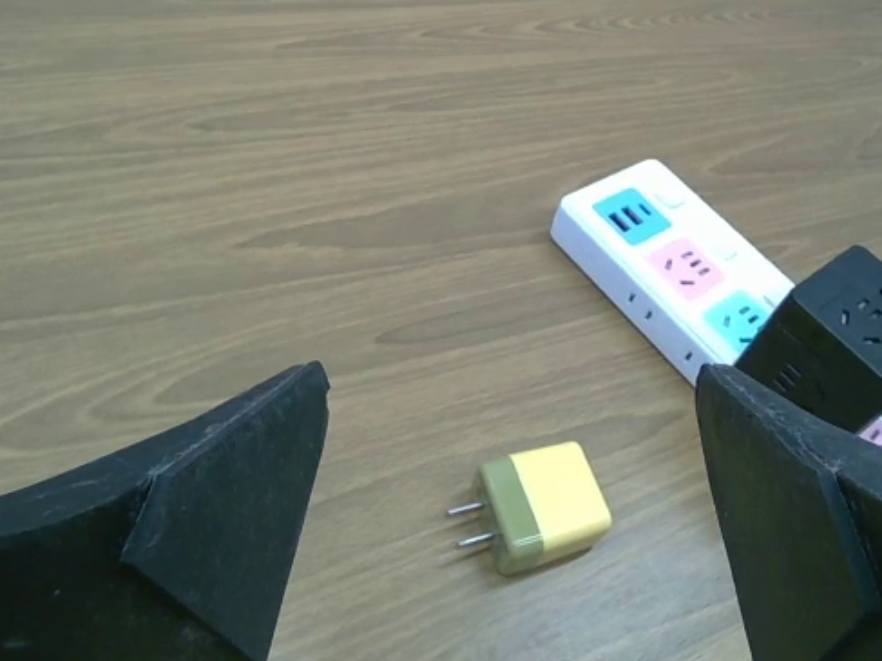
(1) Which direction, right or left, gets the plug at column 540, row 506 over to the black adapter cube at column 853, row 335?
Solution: right
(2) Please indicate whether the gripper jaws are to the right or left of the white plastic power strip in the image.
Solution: left
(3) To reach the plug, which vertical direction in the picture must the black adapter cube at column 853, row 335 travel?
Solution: down
